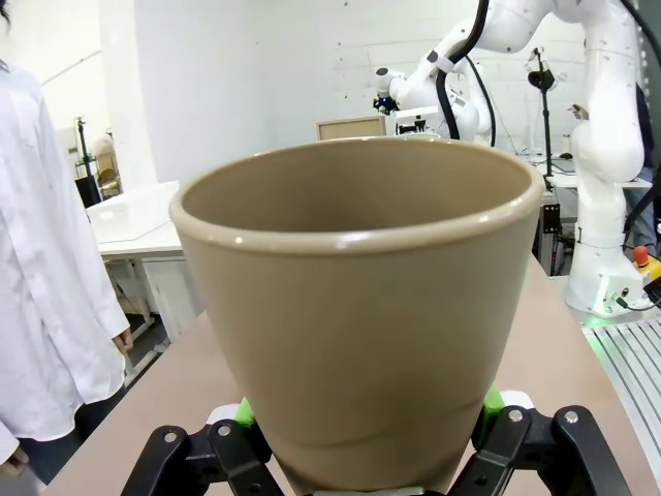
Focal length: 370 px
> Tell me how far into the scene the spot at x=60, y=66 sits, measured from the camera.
about 233 cm
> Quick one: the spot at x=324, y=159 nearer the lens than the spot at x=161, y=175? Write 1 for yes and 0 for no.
1
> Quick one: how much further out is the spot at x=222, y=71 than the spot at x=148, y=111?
about 64 cm
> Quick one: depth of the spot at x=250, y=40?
about 272 cm
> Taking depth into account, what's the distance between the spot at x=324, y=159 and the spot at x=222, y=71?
about 271 cm
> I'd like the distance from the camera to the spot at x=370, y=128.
about 212 cm
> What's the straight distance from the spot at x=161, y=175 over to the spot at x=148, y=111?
about 36 cm
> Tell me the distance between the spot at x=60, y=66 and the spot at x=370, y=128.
about 271 cm
